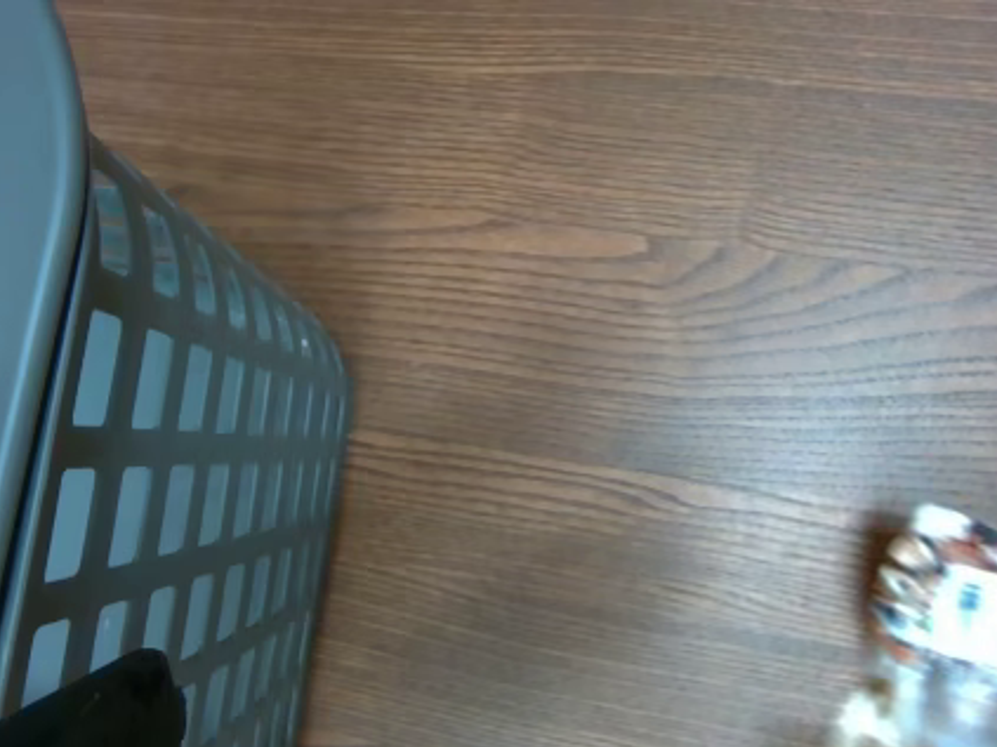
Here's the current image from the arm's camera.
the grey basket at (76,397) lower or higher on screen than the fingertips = higher
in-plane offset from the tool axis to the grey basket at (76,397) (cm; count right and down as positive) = -10.5, -0.5
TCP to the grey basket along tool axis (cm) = 8.1
